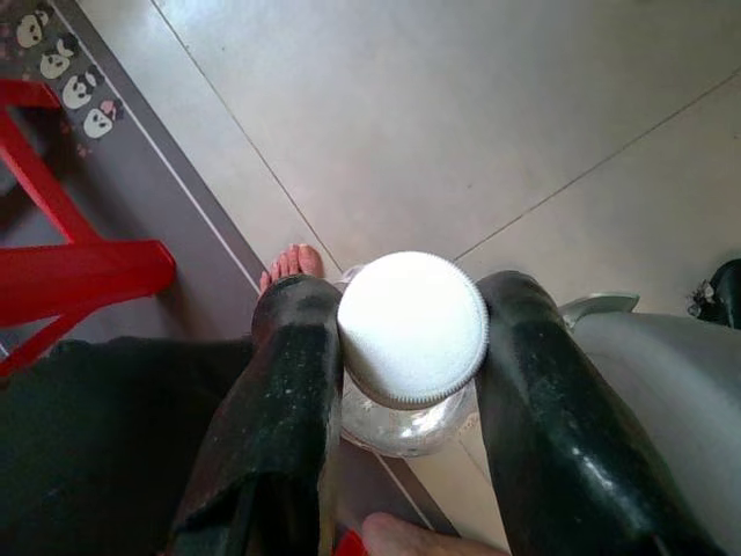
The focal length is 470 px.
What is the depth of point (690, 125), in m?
0.57
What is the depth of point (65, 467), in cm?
21.6
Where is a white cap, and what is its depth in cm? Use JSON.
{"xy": [412, 319], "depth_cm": 8.3}
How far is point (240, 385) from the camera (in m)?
0.07
